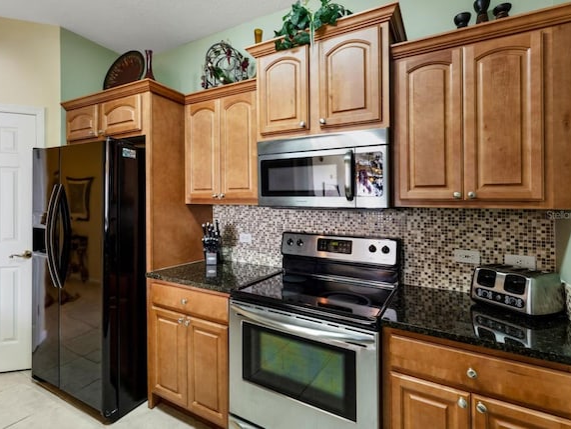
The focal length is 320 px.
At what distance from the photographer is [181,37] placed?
2.69 meters

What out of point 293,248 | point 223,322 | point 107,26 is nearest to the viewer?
point 223,322

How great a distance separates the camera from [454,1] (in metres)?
1.82

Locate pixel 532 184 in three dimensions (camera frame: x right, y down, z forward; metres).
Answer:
(1.04, -0.13, 1.39)

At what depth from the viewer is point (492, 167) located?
146 cm

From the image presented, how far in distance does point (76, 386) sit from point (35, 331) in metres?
0.57

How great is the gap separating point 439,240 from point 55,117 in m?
3.04

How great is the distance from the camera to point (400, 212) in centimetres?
194

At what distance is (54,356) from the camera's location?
2.19 metres

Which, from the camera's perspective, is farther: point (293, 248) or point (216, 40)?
point (216, 40)

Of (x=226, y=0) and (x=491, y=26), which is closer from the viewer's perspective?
(x=491, y=26)

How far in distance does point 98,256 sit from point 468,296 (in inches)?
84.5

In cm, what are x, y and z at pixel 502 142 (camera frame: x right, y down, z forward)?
(95, -31, 144)

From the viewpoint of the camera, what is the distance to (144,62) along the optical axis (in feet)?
8.23

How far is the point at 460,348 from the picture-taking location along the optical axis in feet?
4.07

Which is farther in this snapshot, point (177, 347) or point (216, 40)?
point (216, 40)

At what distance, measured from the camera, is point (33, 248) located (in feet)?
7.39

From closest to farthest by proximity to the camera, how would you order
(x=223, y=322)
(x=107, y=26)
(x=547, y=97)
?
(x=547, y=97), (x=223, y=322), (x=107, y=26)

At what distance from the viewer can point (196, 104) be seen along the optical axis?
233 centimetres

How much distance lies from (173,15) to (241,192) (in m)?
1.48

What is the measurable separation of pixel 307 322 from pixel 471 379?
0.66 m

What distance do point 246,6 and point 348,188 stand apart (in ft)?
5.35

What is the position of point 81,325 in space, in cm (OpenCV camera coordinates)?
(-135, 73, 206)
